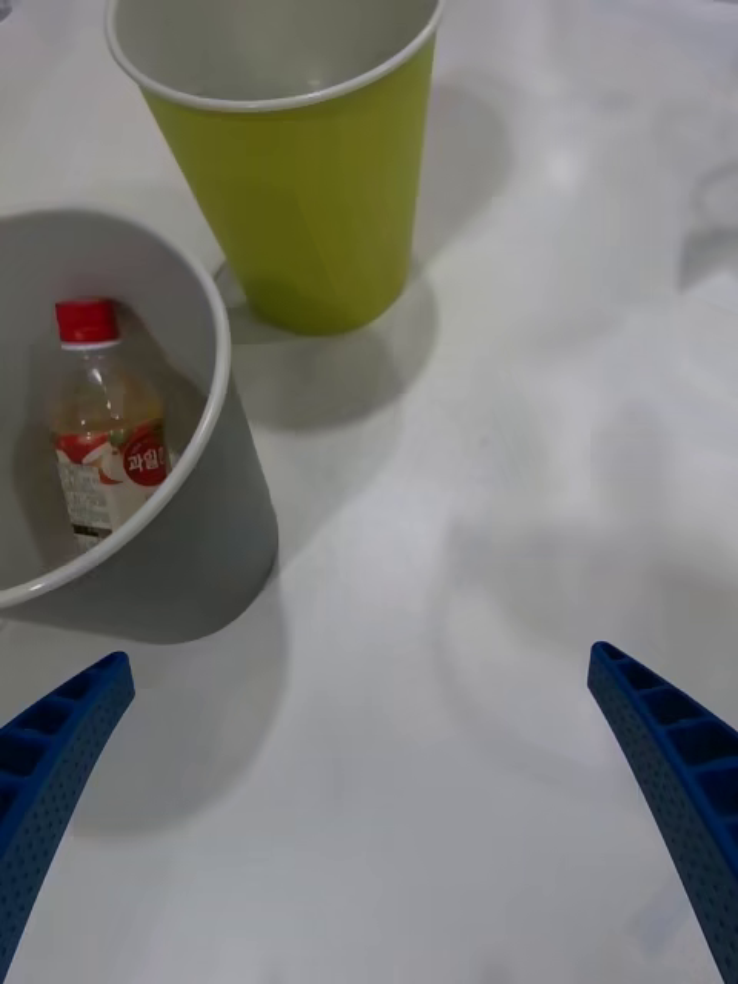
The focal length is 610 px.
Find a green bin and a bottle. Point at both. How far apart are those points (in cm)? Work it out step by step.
Green bin: at (317, 199), depth ≈ 38.9 cm
Bottle: at (100, 425), depth ≈ 34.1 cm
Difference in the image plane ≈ 19.3 cm
Depth difference = 38.9 - 34.1 = 4.8 cm
Total distance = √(difference in the image plane² + depth difference²) = √(19.3² + 4.8²) = 19.9 cm
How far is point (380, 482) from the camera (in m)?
0.48
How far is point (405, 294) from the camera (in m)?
0.55
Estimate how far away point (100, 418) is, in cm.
34.1
